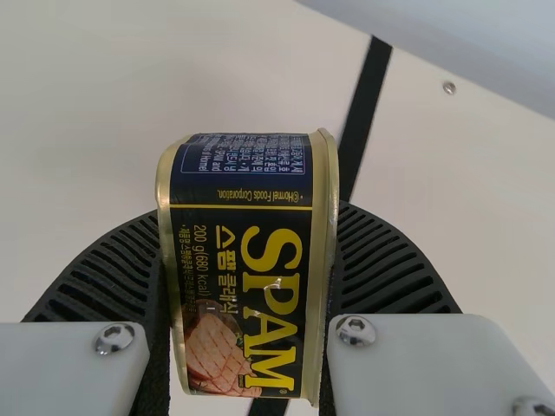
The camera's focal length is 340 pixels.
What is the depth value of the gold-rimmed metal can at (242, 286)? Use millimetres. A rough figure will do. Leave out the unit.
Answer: 93
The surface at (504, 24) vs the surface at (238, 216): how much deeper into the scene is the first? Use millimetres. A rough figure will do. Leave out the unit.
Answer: 237
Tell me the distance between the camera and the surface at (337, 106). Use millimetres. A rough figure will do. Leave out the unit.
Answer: 301
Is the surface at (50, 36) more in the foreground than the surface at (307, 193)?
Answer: no
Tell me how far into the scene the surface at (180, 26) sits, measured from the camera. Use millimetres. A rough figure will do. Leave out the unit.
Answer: 293
